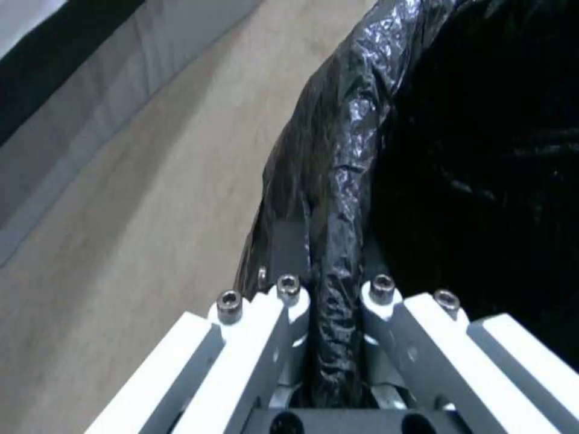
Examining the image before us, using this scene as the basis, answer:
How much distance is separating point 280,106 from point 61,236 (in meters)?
0.475

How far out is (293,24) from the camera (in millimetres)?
857

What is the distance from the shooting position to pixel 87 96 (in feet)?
1.689

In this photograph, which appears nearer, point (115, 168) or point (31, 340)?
point (31, 340)

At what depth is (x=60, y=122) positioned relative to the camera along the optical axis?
0.481 meters

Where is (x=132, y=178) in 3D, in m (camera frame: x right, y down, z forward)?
(-0.301, -0.055, 0.562)

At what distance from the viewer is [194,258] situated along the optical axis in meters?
0.507

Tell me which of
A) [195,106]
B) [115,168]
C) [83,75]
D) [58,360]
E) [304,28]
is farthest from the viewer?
[304,28]

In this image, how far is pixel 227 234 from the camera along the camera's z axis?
53.6 centimetres

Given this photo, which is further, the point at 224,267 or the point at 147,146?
the point at 147,146

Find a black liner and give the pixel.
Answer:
(355, 150)

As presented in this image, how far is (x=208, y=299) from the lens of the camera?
1.567 ft

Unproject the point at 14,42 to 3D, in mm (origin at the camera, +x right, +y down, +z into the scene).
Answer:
(-274, -131, 290)

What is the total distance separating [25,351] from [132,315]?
0.438 feet

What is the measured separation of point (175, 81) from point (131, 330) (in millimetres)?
457

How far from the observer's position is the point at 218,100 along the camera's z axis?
68.9 centimetres

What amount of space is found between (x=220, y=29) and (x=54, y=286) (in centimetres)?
59.2

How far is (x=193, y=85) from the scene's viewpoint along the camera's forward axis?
70.1 centimetres
